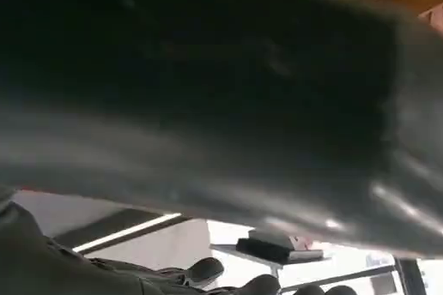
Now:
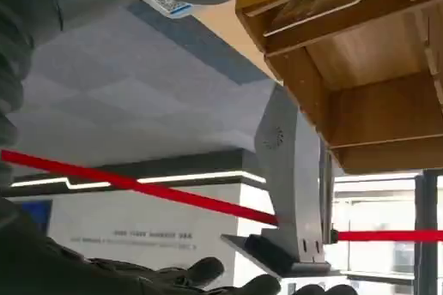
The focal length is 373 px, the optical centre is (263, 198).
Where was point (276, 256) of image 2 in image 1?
[269, 251]
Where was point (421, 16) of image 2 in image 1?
out of view
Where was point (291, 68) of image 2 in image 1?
out of view
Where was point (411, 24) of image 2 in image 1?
out of view
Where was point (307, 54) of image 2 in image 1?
out of view
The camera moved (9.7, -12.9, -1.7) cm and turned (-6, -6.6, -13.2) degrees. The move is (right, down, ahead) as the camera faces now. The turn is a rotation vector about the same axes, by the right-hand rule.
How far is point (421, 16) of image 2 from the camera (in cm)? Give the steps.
Same point in image 1: out of view, so can't triangulate
Estimated depth ≈ 20.4 cm
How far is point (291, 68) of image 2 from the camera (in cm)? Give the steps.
Same point in image 1: out of view, so can't triangulate
Estimated depth ≈ 28.2 cm
